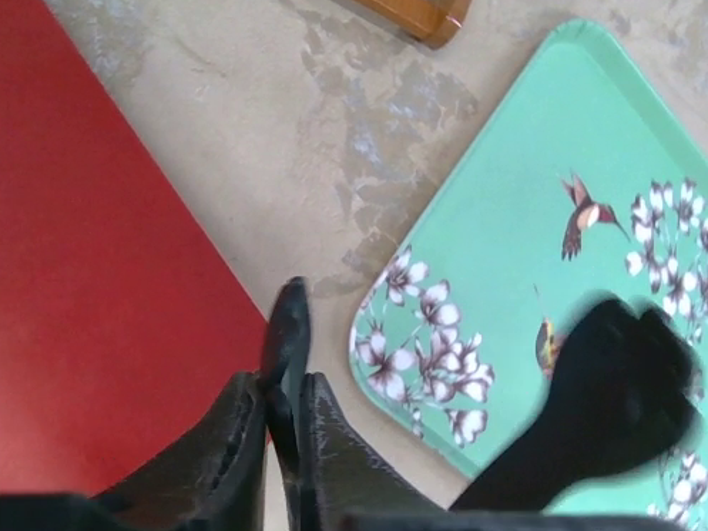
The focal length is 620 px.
farther of the surface at (527, 264) and the surface at (104, 167): the surface at (527, 264)
the surface at (644, 27) minus the surface at (224, 90) depth: 5.6 in
the surface at (695, 43) or the surface at (193, 504) in front: the surface at (193, 504)
camera-to-surface at (553, 346) distance: 17.6 in
Distance (the surface at (104, 167), the surface at (224, 90)): 4.7 in
